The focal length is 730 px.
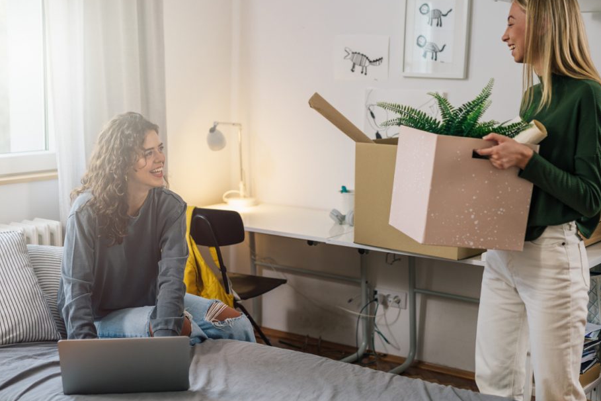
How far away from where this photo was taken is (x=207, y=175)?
3776 millimetres

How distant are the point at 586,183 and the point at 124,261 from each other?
1358mm

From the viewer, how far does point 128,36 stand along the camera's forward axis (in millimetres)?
3062

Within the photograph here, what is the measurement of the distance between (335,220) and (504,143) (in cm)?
161

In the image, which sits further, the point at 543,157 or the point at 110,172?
the point at 110,172

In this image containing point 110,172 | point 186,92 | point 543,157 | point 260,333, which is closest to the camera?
point 543,157

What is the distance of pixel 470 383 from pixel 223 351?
1.42 metres

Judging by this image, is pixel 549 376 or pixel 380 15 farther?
pixel 380 15

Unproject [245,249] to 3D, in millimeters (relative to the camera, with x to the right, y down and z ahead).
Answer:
(-291, 258, 3879)

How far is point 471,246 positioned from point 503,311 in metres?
0.28

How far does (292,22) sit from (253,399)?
7.20 feet

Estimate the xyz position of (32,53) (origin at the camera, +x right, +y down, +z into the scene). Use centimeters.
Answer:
(-109, -59, 297)

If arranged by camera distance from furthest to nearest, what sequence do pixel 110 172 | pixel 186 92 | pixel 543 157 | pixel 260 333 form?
pixel 186 92 > pixel 260 333 > pixel 110 172 > pixel 543 157

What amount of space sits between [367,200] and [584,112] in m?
1.07

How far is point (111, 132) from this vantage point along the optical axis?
7.39 ft

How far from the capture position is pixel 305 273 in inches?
146

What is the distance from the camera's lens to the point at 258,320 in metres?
3.80

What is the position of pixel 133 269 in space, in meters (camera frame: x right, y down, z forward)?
(-0.53, 0.22, 2.31)

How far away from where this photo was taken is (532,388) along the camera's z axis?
2930 millimetres

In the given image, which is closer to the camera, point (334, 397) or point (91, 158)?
point (334, 397)

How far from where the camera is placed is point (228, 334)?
242cm

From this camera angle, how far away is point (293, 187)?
12.2 feet

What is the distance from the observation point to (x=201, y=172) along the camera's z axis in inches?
147
